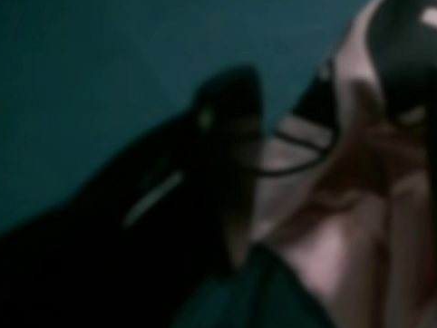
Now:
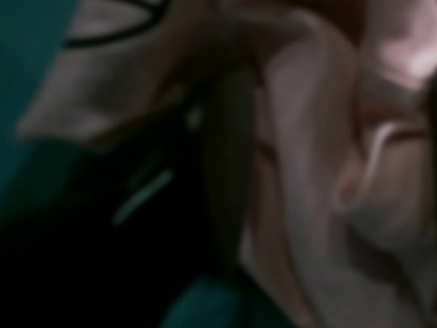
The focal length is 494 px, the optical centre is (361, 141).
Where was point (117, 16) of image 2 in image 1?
[295, 156]
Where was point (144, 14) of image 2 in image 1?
[314, 155]
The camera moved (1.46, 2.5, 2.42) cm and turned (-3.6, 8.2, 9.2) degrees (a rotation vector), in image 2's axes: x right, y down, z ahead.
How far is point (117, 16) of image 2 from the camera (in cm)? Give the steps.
Same point in image 1: (295, 156)
Lens distortion: small
With the camera's turn undone = (295, 156) rotated by (3.6, -8.2, -9.2) degrees = (222, 141)
Shift in y = 141 - 16 = 125 px
Pixels from centre = 141 - 141 = 0 px
Depth = (focal length * move down - pixels from centre * move ahead) / shift = (494 * 2.5 - 0 * 2.42) / 125 = (1235 - 0) / 125 = 1235 / 125 = 9.9 cm
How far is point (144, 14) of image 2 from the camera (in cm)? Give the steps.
Same point in image 1: (314, 155)
Lens distortion: small
With the camera's turn undone = (314, 155) rotated by (3.6, -8.2, -9.2) degrees = (242, 137)
Shift in y = 137 - 14 = 123 px
Pixels from centre = 137 - 141 = -4 px
Depth = (focal length * move down - pixels from centre * move ahead) / shift = (494 * 2.5 - (-4) * 2.42) / 123 = (1235 - (-9.68)) / 123 = 1244.68 / 123 = 10.1 cm
